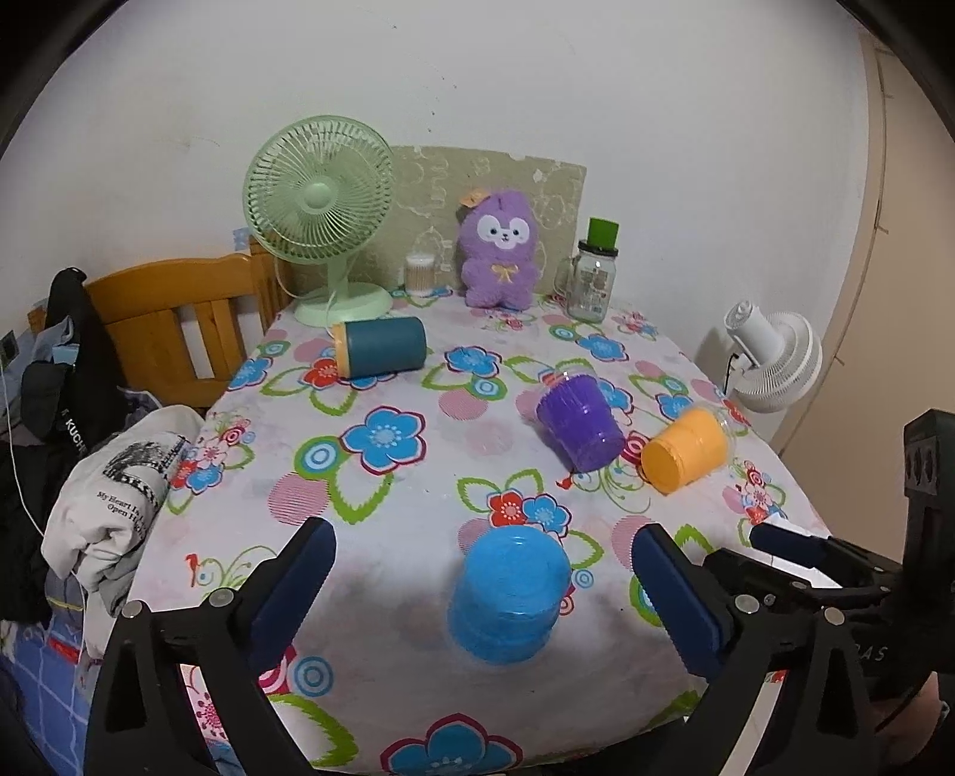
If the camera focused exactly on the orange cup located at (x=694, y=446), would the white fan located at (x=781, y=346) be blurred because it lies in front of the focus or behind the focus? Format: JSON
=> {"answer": "behind the focus"}
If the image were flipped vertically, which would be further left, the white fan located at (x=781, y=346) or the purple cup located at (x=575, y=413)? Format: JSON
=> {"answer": "the purple cup"}
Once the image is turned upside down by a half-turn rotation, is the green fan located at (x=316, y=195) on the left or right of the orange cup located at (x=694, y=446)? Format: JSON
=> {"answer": "right"}
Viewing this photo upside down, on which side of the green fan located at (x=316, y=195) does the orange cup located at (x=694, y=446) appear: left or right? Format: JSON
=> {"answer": "left"}
